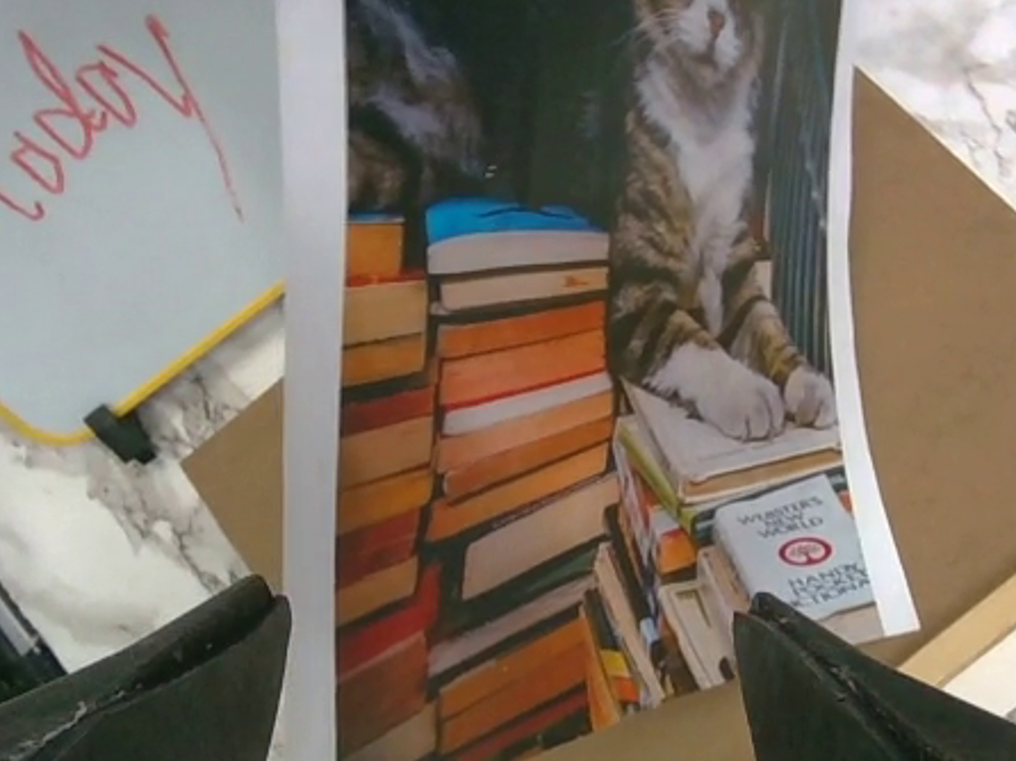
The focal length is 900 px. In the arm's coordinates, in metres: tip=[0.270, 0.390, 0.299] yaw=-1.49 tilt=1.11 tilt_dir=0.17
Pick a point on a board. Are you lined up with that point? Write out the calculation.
Board: pixel (44, 126)
Going straight down, the gripper lands at: (622, 666)
Error right in the picture ≈ -0.240 m
Error up in the picture ≈ 0.235 m
Picture right, in the arm's axes = (cos(yaw), sin(yaw)) = (cos(-1.49), sin(-1.49)) = (0.081, -0.997)
Picture up, in the arm's axes = (-sin(yaw), cos(yaw)) = (0.997, 0.081)
Move = error right * picture right + error up * picture up = -0.240 * (0.081, -0.997) + 0.235 * (0.997, 0.081) = (0.215, 0.258) m
New position = tip + move = (0.270, 0.390) + (0.215, 0.258) = (0.485, 0.648) m
Length of the move = sqrt(0.215^2 + 0.258^2) = 0.336 m
Lined up (within 0.02 m)? 0.336 >= 0.02, so no
